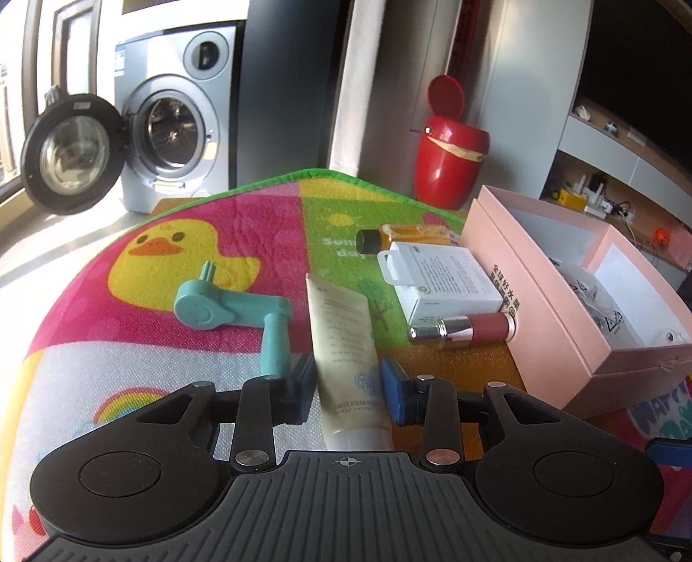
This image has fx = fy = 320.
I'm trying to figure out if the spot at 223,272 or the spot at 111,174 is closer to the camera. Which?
the spot at 223,272
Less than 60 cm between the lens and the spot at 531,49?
no
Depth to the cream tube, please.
about 14.8 cm
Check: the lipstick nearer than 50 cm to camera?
yes
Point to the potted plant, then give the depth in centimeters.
can't see any potted plant
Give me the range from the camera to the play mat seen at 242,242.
about 25.8 cm
